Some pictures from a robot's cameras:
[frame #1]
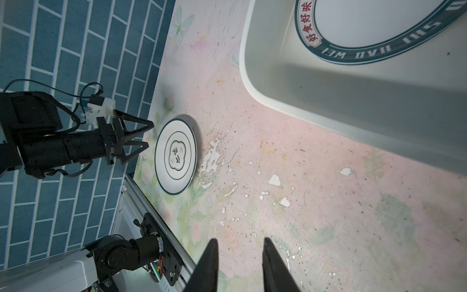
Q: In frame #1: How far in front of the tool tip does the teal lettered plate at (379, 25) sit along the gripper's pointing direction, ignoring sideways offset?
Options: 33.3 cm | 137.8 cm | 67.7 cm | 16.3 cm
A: 16.3 cm
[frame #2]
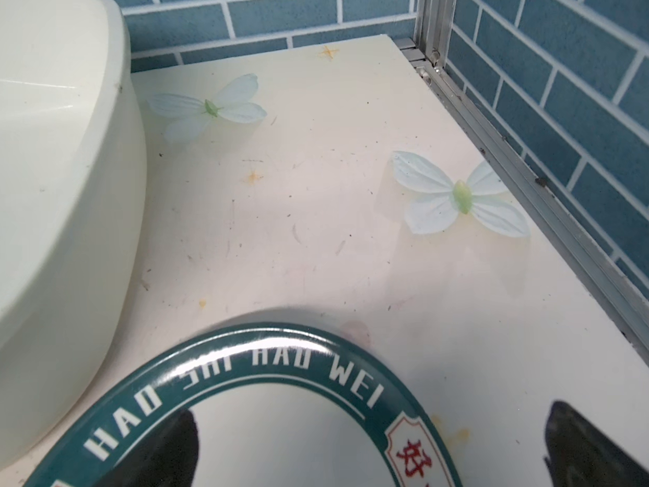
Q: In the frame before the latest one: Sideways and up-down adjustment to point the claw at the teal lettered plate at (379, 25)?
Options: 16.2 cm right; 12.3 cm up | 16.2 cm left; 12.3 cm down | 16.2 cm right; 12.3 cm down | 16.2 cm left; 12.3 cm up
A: 16.2 cm right; 12.3 cm up
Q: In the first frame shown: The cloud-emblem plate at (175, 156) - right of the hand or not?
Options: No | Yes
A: No
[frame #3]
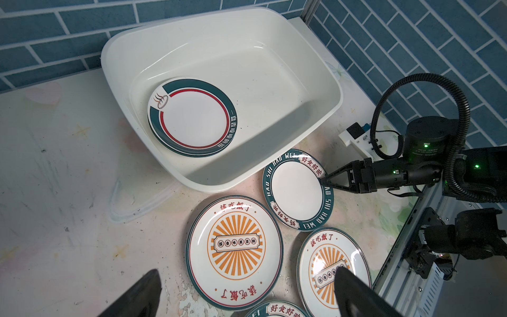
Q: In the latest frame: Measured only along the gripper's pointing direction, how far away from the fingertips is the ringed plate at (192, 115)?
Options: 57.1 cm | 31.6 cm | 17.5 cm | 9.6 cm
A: 31.6 cm
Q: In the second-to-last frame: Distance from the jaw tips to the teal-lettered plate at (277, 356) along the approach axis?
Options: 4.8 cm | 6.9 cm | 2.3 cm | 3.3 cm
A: 6.9 cm
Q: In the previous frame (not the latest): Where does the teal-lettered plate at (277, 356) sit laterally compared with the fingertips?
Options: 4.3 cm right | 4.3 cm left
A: 4.3 cm left
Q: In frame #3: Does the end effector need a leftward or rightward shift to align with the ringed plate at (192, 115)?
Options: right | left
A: left
